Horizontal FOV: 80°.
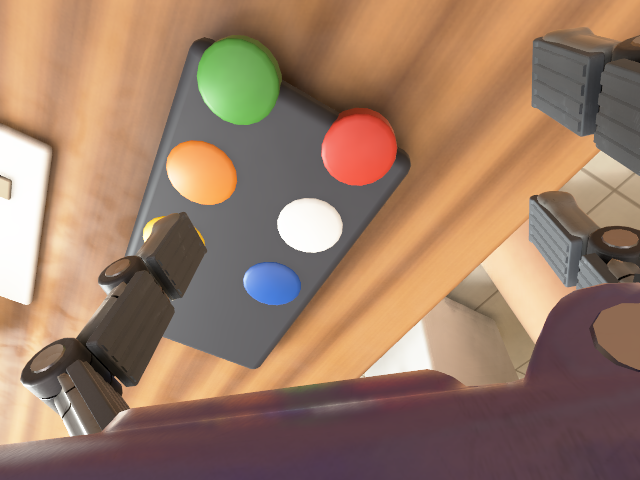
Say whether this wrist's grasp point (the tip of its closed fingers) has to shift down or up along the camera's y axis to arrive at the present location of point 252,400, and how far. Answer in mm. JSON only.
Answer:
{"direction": "down", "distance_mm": 36}

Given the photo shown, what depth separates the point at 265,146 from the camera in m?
0.221

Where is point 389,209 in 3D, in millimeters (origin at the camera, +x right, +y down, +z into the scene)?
(49, -22, 270)

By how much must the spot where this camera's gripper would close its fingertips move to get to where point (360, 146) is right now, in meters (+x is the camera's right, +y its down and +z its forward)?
(0.012, -0.036, 0.070)

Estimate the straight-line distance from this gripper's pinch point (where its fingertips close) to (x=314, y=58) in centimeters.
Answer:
11.1

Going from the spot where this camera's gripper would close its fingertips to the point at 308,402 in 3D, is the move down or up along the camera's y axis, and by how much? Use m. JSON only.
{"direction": "down", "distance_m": 0.035}

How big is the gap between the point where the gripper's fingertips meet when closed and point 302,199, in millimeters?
97

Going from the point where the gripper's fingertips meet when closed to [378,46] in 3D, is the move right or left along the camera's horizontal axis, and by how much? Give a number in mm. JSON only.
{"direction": "right", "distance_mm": 21}

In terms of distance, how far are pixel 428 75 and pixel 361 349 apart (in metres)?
0.245

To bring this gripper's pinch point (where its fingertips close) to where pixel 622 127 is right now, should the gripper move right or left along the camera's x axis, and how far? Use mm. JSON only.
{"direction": "right", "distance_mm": 53}

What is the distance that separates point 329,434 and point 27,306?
41.9 cm

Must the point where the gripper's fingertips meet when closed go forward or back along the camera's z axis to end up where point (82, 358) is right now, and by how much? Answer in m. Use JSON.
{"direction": "back", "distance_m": 0.046}

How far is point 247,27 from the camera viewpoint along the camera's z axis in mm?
208

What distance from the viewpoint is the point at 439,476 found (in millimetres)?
26

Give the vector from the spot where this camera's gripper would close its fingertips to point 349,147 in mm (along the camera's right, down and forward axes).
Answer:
(6, -35, 71)

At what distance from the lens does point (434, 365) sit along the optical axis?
3.659 ft

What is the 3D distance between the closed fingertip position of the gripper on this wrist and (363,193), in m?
0.092

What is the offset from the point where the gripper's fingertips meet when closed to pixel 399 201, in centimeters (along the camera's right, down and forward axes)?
(4.4, -1.0, 12.1)

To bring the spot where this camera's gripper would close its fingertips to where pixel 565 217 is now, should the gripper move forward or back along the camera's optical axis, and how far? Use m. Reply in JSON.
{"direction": "back", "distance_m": 0.020}

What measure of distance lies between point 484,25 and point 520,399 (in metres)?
0.225
